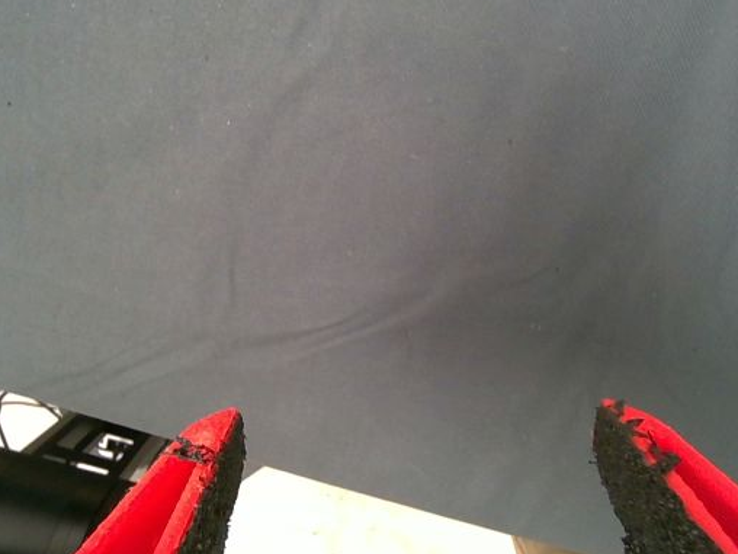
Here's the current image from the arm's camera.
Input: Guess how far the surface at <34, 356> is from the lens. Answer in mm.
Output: 263 millimeters
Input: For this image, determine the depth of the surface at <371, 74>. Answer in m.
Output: 0.203 meters
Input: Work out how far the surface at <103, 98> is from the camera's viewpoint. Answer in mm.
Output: 210 millimeters
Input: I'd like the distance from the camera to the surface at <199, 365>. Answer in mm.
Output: 260 millimeters
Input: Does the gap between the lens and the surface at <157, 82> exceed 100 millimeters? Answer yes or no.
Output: yes
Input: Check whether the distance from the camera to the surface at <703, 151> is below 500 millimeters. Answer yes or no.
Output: yes
